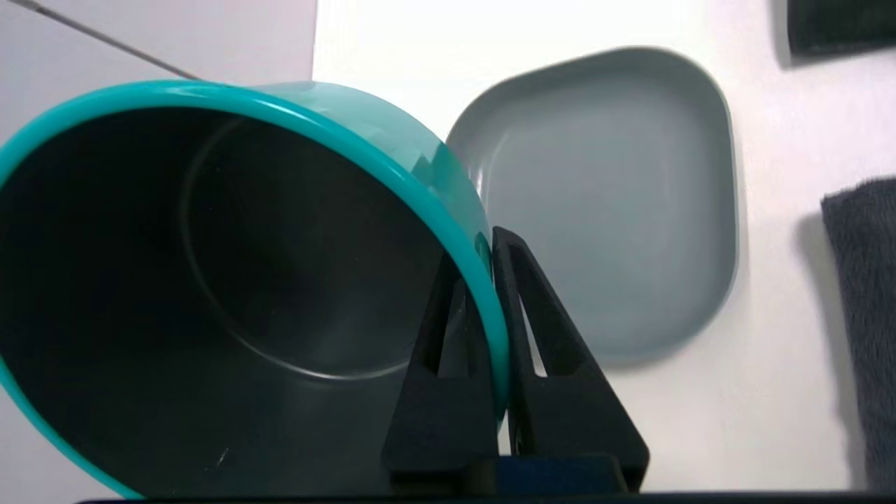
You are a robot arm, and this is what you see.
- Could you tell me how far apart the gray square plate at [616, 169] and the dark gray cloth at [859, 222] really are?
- ~9.6 cm.
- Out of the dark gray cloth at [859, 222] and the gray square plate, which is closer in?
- The dark gray cloth.
